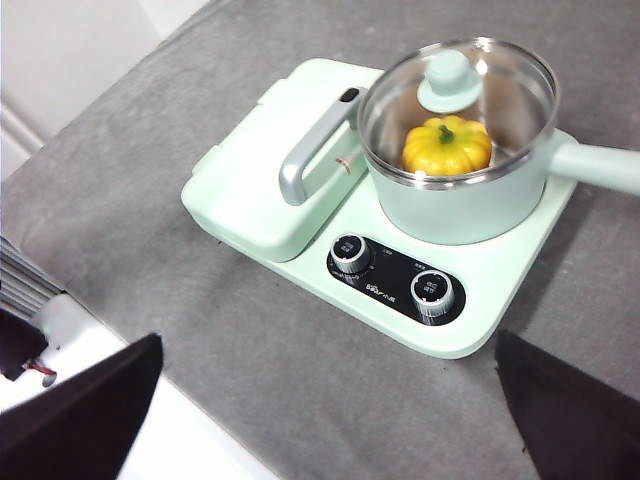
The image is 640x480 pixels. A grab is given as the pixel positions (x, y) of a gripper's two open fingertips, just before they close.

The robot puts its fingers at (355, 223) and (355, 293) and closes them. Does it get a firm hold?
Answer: No

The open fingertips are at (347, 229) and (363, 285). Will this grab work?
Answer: Yes

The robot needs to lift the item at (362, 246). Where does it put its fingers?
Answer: [[343, 228], [365, 287]]

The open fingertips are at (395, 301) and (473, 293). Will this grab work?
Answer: Yes

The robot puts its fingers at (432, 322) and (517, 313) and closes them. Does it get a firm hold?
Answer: No

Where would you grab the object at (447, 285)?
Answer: [[400, 301], [466, 290]]

